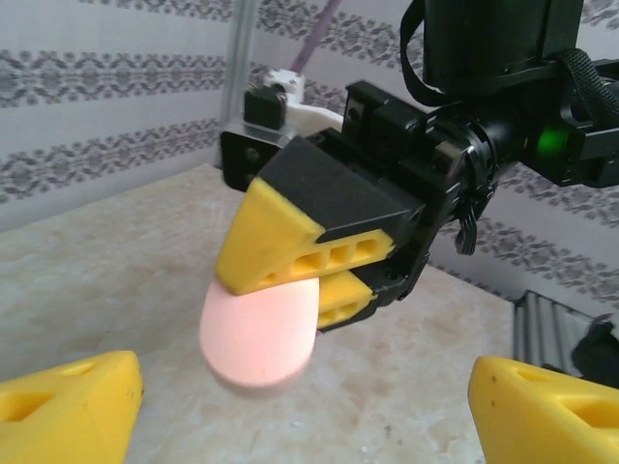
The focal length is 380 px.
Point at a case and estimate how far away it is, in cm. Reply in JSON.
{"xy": [257, 334], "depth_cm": 12.8}
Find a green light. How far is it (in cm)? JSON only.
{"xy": [550, 142], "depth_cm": 21.1}
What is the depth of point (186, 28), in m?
0.69
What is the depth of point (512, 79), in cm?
18.6
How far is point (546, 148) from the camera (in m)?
0.21
